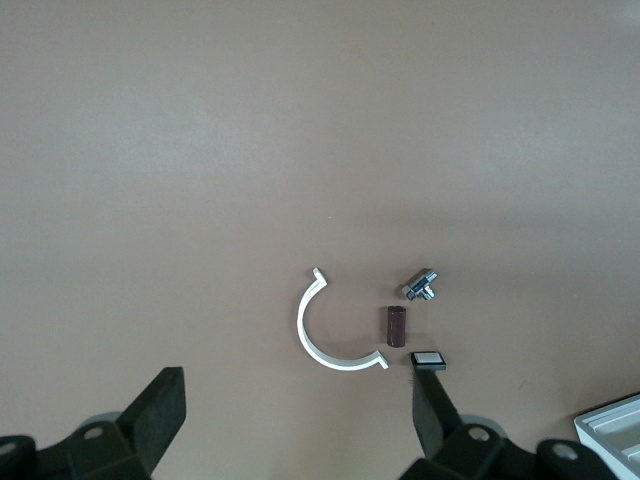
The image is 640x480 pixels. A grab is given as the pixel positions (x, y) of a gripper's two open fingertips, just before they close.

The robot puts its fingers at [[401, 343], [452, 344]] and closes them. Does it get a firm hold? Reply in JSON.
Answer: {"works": false, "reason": "misses"}

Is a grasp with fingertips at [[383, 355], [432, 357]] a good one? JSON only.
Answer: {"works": false, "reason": "finger_hits_object"}

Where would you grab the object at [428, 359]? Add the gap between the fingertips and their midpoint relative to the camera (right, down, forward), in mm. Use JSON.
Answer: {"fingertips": [[401, 356], [451, 357]], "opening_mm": 83, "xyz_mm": [172, 188, 643]}

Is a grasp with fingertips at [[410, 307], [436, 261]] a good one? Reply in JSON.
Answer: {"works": true}

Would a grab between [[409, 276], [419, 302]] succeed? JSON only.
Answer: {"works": true}

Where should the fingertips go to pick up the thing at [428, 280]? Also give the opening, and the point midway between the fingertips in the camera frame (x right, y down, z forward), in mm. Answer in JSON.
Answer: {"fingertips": [[412, 273], [432, 300]], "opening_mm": 58, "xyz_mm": [160, 69, 625]}

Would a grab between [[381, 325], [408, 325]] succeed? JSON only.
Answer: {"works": true}

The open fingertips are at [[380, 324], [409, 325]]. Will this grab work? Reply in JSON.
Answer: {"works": true}

